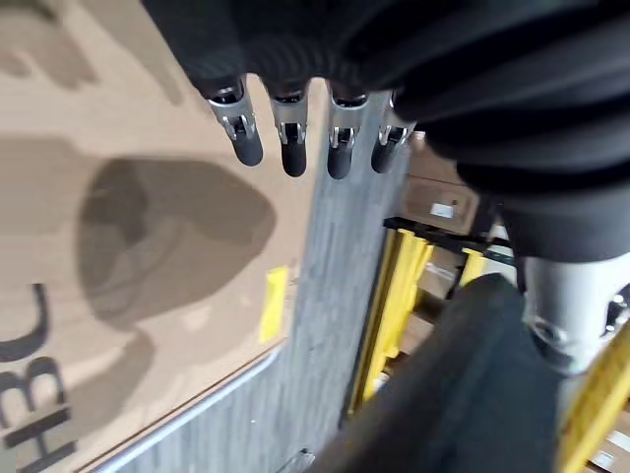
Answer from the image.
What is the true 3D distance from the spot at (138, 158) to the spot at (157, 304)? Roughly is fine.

13 centimetres

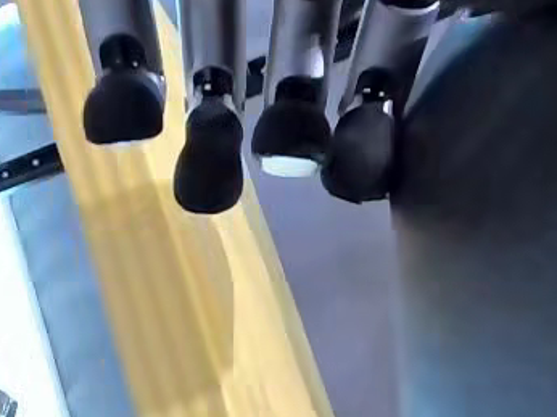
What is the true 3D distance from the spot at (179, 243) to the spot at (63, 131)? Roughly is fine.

9 centimetres

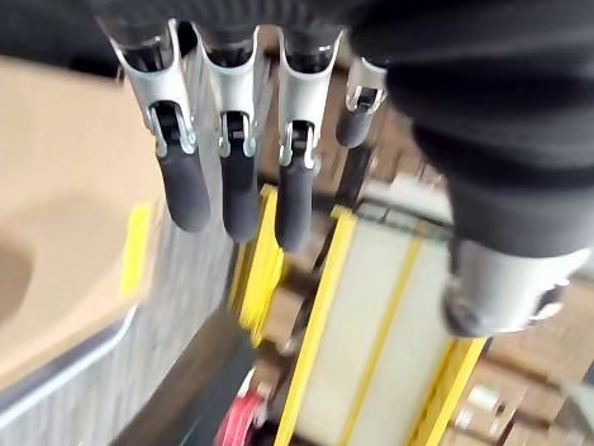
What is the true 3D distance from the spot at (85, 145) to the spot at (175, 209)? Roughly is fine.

23 centimetres

